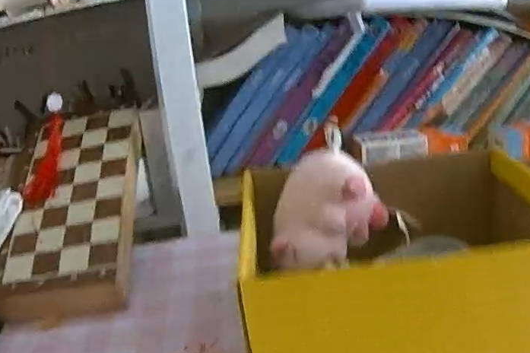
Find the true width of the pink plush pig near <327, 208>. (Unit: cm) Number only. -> 9.7
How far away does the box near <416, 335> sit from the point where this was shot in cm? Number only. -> 33.9
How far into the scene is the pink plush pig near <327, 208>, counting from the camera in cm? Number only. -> 43.2
